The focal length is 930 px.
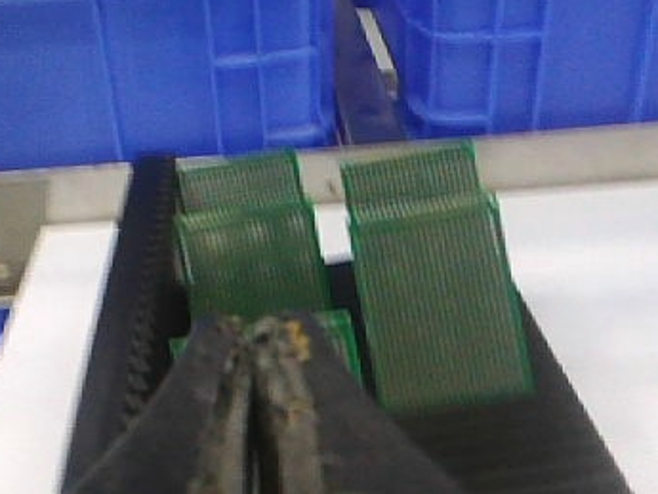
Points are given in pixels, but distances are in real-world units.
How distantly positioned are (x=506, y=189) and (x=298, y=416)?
53.3 centimetres

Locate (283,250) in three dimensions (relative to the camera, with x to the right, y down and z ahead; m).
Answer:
(-0.019, 0.002, 0.395)

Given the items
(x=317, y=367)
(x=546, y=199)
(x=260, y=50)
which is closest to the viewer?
(x=317, y=367)

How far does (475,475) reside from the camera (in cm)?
33.8

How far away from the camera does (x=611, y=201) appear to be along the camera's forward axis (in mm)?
594

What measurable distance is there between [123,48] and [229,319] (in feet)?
1.476

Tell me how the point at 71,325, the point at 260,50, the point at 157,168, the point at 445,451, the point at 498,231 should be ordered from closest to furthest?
the point at 445,451
the point at 498,231
the point at 157,168
the point at 71,325
the point at 260,50

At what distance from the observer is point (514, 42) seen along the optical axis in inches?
22.47

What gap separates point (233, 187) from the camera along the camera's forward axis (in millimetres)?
445

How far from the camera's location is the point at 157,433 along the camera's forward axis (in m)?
0.093

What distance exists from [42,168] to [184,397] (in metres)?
0.515

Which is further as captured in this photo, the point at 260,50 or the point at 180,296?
the point at 260,50

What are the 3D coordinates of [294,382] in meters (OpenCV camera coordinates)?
(-0.004, 0.015, 0.105)

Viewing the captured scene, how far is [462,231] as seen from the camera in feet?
1.223

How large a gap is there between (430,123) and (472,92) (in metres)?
0.032

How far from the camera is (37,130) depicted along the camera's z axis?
568 mm

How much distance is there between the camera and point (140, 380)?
30.5cm

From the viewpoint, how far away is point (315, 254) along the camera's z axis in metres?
0.396

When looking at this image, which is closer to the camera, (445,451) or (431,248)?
(445,451)

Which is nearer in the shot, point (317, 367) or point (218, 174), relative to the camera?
point (317, 367)

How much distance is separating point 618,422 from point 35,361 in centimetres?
26.9

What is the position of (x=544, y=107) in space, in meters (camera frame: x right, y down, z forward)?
(0.136, -0.089, 0.601)

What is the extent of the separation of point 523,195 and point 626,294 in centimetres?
12.5
